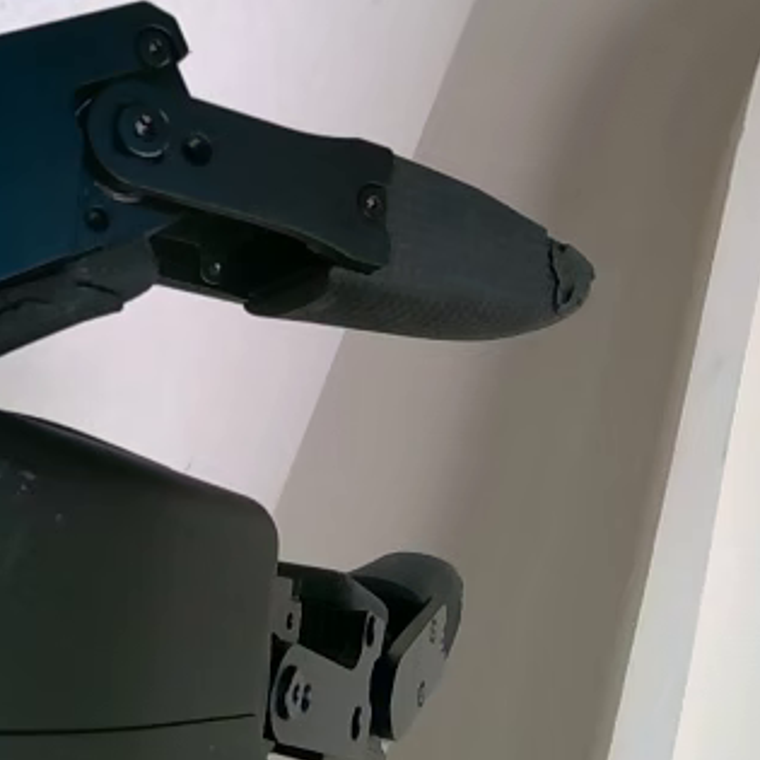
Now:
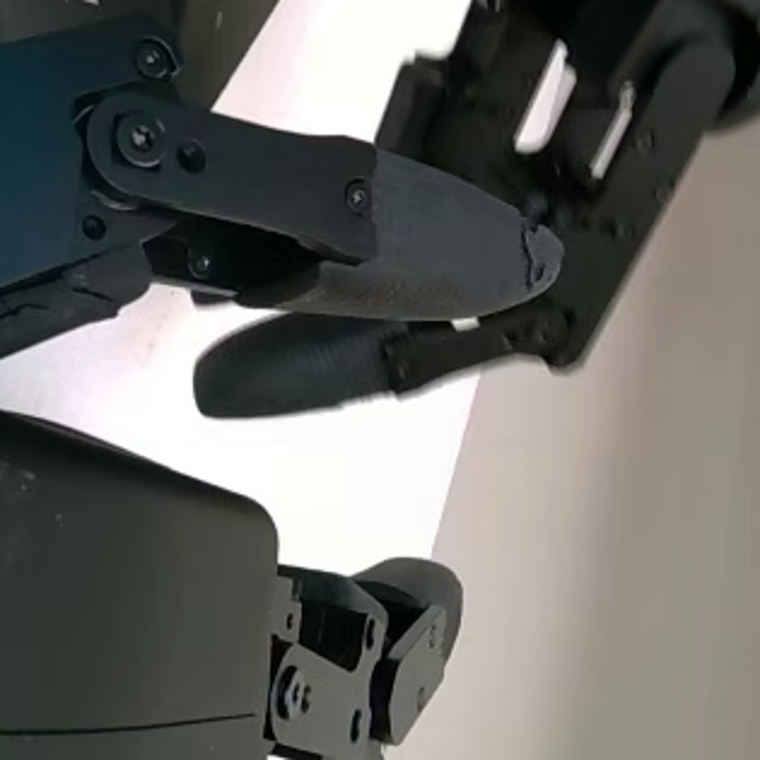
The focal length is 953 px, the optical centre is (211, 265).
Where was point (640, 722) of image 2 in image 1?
[490, 595]
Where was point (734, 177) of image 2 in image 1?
[634, 107]
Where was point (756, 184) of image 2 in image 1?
[653, 116]
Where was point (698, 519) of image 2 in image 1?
[562, 420]
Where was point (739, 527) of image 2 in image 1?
[598, 428]
